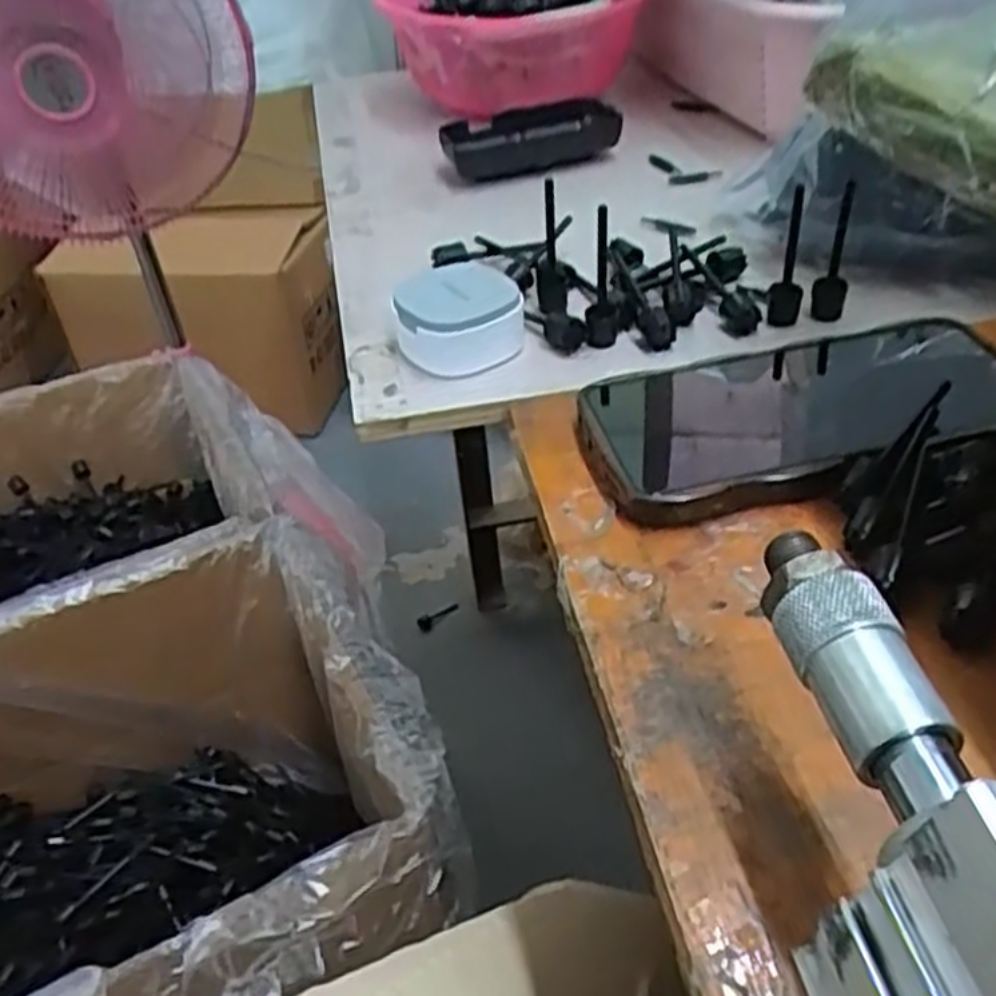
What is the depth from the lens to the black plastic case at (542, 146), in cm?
58.6
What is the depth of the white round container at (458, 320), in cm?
43.3
